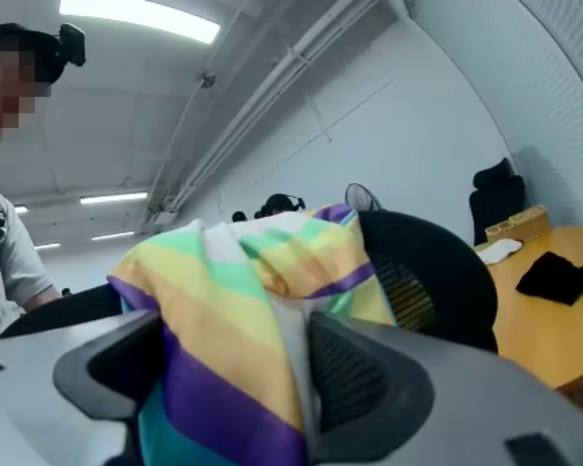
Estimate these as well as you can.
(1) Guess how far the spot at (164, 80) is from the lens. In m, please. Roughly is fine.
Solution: 1.80 meters
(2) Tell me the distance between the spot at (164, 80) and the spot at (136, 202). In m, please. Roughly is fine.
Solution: 3.50 meters
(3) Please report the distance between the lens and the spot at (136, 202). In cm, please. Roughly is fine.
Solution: 409 centimeters
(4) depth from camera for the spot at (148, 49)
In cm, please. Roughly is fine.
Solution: 131 centimeters
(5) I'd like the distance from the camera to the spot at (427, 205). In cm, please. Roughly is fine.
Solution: 171 centimeters
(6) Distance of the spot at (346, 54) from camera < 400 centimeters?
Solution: yes
